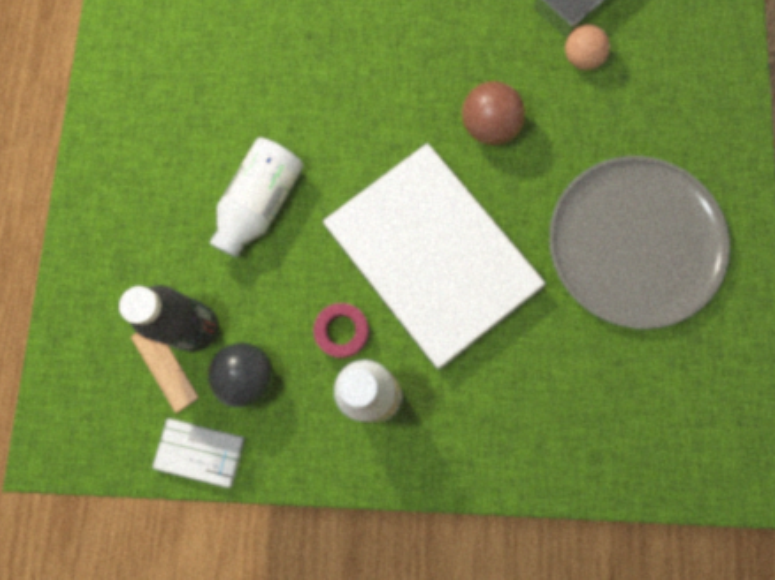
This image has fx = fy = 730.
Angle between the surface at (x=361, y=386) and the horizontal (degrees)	1 degree
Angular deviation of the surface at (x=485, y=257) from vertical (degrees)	90 degrees
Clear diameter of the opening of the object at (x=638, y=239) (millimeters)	178 mm
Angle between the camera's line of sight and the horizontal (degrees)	78 degrees
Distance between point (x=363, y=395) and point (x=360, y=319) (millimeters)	155 mm
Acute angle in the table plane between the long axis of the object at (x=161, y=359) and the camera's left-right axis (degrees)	56 degrees
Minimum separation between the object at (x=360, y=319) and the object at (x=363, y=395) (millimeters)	21 mm
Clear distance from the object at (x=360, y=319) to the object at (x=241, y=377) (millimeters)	48 mm
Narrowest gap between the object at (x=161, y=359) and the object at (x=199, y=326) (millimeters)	7 mm
